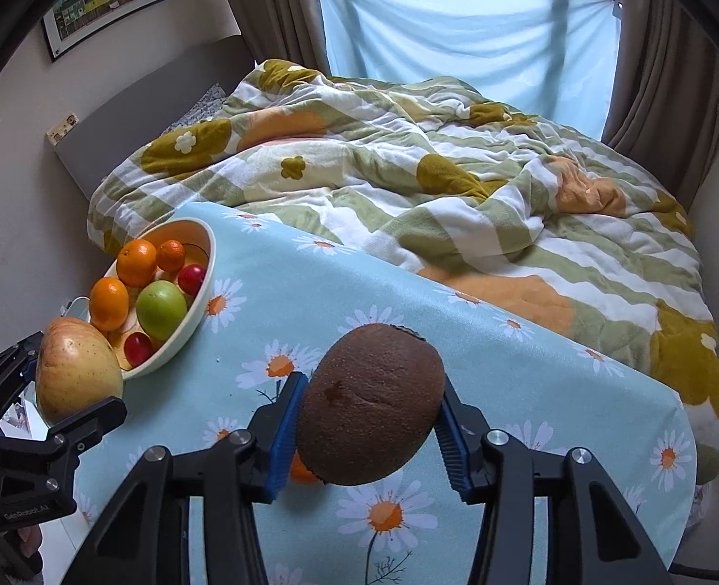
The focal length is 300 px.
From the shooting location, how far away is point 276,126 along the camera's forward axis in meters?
0.733

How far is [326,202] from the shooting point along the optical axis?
0.595 meters

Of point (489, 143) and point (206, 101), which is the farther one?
point (206, 101)

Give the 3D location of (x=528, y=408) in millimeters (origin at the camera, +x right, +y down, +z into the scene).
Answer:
(119, 80, 173)

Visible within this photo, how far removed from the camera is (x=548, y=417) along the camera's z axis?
0.166 meters

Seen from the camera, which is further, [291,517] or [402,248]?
[402,248]

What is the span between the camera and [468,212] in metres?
0.425

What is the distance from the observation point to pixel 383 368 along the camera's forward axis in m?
0.097

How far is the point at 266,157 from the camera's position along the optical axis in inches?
26.76

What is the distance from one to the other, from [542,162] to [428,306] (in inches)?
21.40

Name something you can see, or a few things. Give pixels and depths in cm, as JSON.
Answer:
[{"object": "daisy tablecloth", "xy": [278, 293], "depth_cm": 26.0}, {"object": "brown kiwi", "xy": [370, 401], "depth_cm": 9.0}]

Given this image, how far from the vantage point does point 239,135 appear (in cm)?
73.9

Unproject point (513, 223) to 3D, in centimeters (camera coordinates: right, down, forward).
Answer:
(25.6, -11.7, 43.9)

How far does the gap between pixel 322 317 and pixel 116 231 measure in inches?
37.24

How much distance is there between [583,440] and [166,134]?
119.1cm

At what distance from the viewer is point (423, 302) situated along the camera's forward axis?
23.4 centimetres

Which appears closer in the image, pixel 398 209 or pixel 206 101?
pixel 398 209
